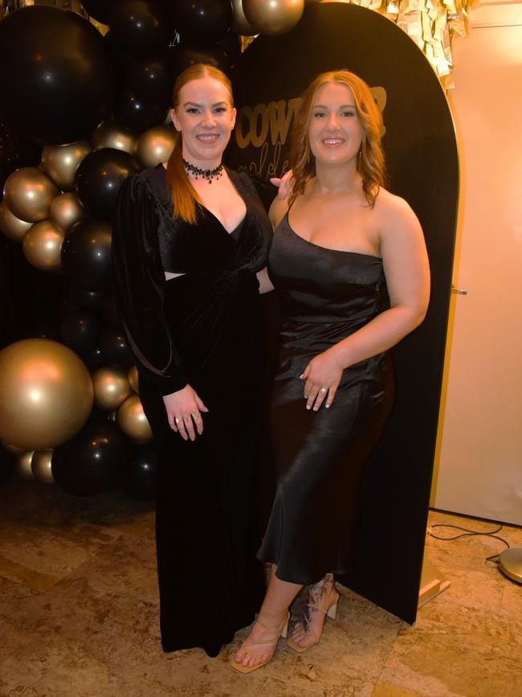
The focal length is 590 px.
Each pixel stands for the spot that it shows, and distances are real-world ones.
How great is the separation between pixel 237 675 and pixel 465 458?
1479 mm

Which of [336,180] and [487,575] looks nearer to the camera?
[336,180]

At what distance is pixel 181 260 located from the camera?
1.57 m

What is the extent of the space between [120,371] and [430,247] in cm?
150

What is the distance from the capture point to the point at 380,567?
6.88ft

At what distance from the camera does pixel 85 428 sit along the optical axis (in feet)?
8.52

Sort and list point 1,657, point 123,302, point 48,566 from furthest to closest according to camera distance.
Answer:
point 48,566, point 1,657, point 123,302

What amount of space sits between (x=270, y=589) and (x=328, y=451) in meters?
0.51

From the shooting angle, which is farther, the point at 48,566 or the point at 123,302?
the point at 48,566

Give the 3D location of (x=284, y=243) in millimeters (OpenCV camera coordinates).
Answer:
(66, -290, 1636)

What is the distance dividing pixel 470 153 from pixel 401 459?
1338 millimetres

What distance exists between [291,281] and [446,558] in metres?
1.50

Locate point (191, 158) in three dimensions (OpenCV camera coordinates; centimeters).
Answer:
(-19, -52, 162)

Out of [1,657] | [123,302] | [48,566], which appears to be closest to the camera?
[123,302]

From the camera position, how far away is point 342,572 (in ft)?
5.97

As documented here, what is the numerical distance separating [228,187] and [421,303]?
638mm

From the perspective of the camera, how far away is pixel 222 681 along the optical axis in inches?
69.8

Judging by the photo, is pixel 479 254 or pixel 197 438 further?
pixel 479 254

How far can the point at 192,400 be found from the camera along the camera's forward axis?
1632 mm

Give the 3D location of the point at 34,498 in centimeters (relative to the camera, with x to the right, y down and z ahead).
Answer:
(-110, 73, 286)

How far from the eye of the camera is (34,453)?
109 inches

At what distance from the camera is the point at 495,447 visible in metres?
2.67

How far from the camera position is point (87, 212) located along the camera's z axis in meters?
2.43
